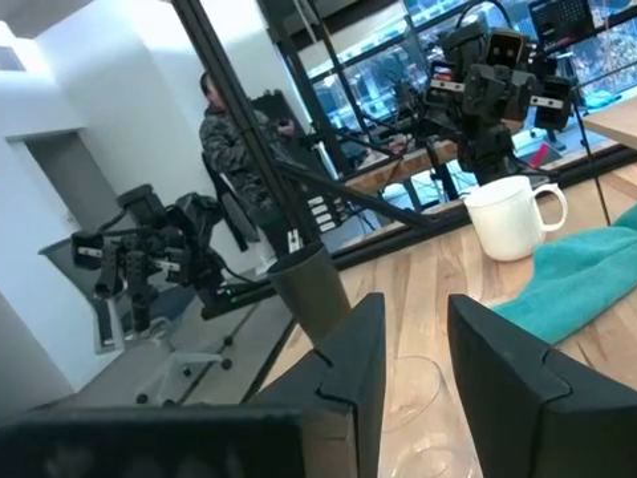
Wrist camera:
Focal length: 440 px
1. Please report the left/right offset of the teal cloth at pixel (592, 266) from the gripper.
To line the gripper up with the teal cloth at pixel (592, 266), it needs to move 203 mm to the right.
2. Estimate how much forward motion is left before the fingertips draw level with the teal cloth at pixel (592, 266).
Looking down the gripper's axis, the fingertips are behind the teal cloth at pixel (592, 266) by 313 mm.
